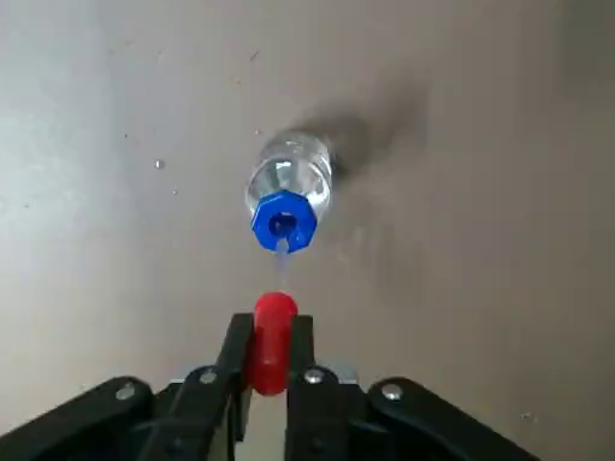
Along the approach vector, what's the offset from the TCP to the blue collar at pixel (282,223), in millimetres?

111 millimetres

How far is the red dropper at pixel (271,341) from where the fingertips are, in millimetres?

16 millimetres

